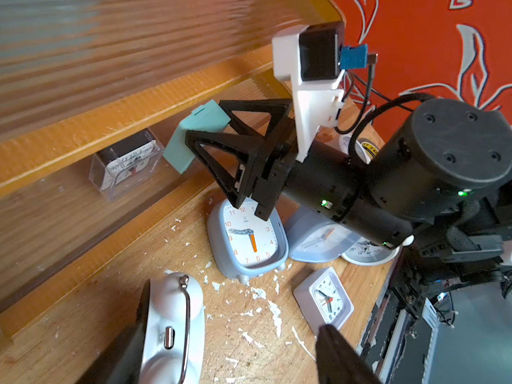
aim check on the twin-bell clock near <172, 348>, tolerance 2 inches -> No.
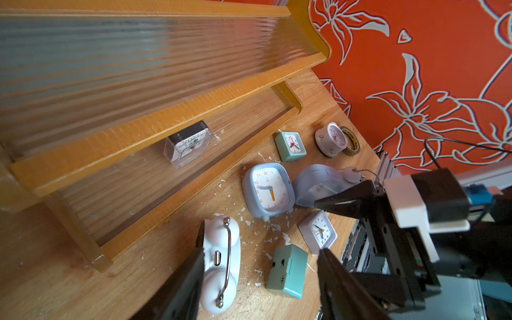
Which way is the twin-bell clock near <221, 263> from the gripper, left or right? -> Left.
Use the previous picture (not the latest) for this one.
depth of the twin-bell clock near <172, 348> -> ~7.4 inches.
